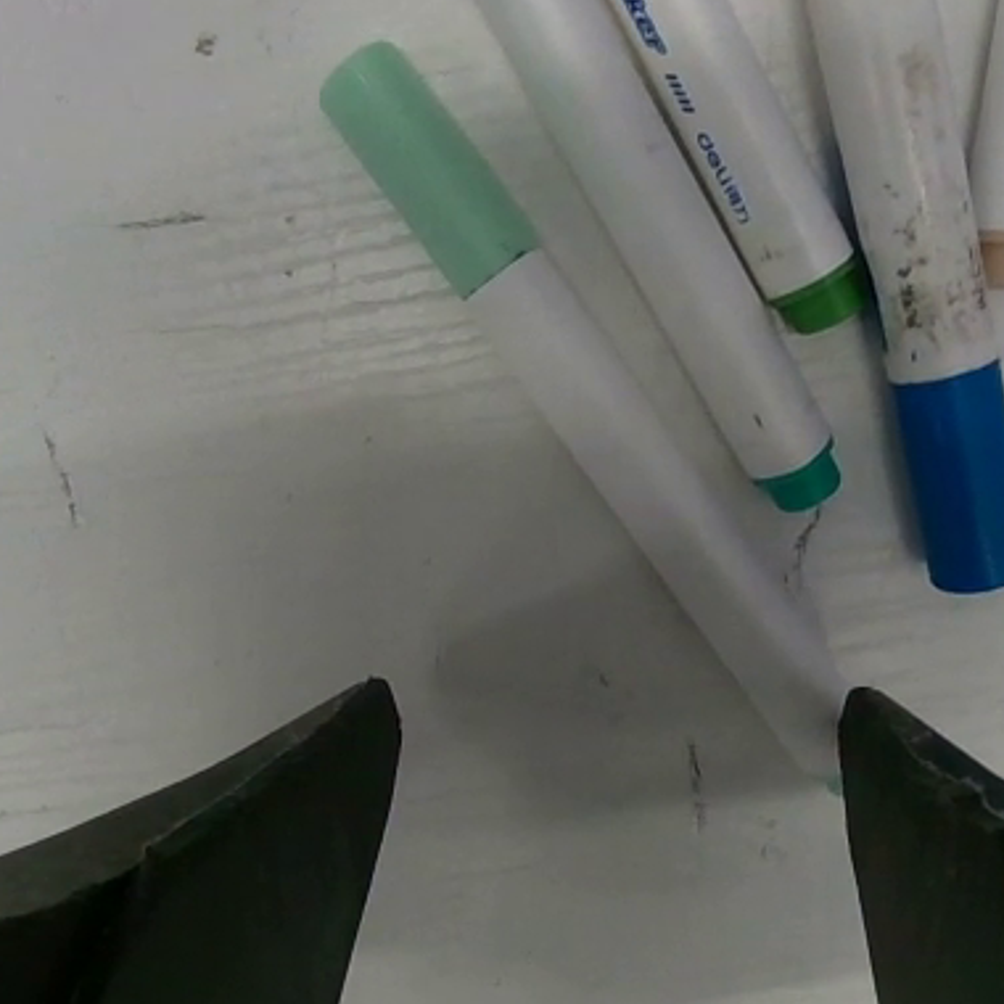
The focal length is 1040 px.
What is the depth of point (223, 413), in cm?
14.5
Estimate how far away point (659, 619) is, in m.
0.159
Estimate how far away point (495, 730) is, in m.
0.163
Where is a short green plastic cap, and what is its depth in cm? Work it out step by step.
Location: (379, 104)
Endpoints: (347, 59), (503, 268)
Size in the image = √((503 − 347)² + (268 − 59)²) = 261 px
Real size ≈ 3.2 cm
Distance from the camera = focal length × real size / size in the image = 1040 × 3.2 / 261 = 12.8 cm
